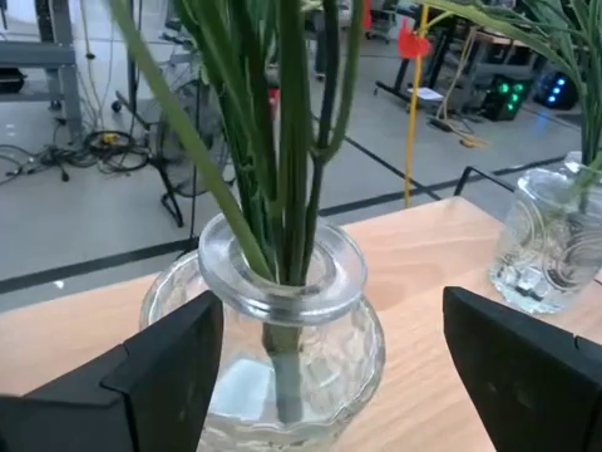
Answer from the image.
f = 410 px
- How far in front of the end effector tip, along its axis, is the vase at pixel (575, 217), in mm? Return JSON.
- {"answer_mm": 122}
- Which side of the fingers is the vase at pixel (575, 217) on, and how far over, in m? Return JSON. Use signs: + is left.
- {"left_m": -0.150}
